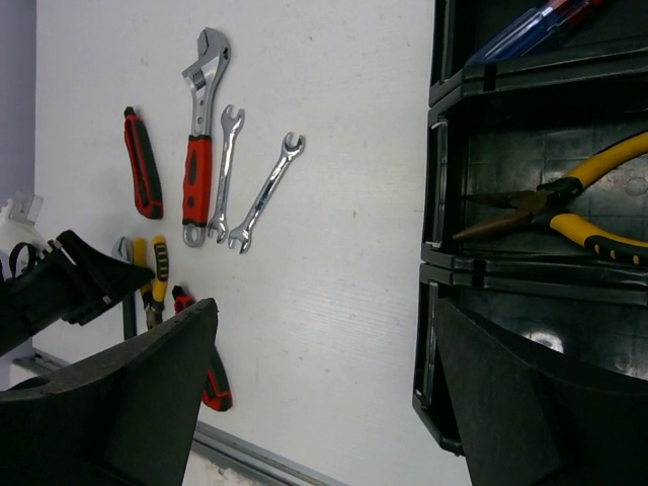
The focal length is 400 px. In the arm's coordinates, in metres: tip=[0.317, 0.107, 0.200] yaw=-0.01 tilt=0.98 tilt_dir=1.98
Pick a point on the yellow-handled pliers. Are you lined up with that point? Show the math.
Yellow-handled pliers: at (539, 208)
Going straight down, the gripper lands at: (436, 282)
Error right in the image ~ 0.064 m
Error up in the image ~ 0.050 m
Image right, in the arm's axes = (cos(yaw), sin(yaw)) = (cos(-0.01), sin(-0.01)) = (1.000, -0.010)
Image up, in the arm's axes = (-sin(yaw), cos(yaw)) = (0.010, 1.000)
Move = error right * image right + error up * image up = 0.064 * (1.000, -0.010) + 0.050 * (0.010, 1.000) = (0.065, 0.049) m
Target = tip + move = (0.317, 0.107) + (0.065, 0.049) = (0.382, 0.156) m
Distance to move = sqrt(0.065**2 + 0.049**2) = 0.081 m
Lined up (within 0.02 m)? 0.081 >= 0.02, so no
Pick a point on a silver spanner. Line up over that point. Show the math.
Silver spanner: at (241, 233)
Going straight down, the gripper lands at: (436, 282)
Error right in the image ~ -0.233 m
Error up in the image ~ 0.043 m
Image right, in the arm's axes = (cos(yaw), sin(yaw)) = (cos(-0.01), sin(-0.01)) = (1.000, -0.010)
Image up, in the arm's axes = (-sin(yaw), cos(yaw)) = (0.010, 1.000)
Move = error right * image right + error up * image up = -0.233 * (1.000, -0.010) + 0.043 * (0.010, 1.000) = (-0.233, 0.045) m
Target = tip + move = (0.317, 0.107) + (-0.233, 0.045) = (0.084, 0.152) m
Distance to move = sqrt((-0.233)**2 + 0.045**2) = 0.237 m
Already lined up (within 0.02 m)? 0.237 >= 0.02, so no
